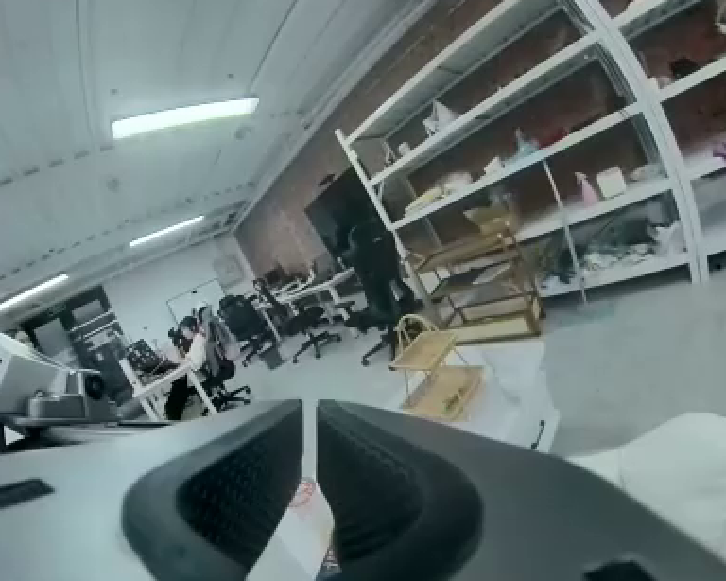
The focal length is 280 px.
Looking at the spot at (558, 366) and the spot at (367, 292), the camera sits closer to the spot at (558, 366).
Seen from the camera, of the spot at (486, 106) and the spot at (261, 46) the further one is the spot at (261, 46).
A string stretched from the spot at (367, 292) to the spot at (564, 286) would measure 1.37m.
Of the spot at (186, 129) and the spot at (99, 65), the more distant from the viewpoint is the spot at (186, 129).
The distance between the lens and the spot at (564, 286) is 1.72m.
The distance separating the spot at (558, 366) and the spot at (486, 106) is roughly 1.51m.
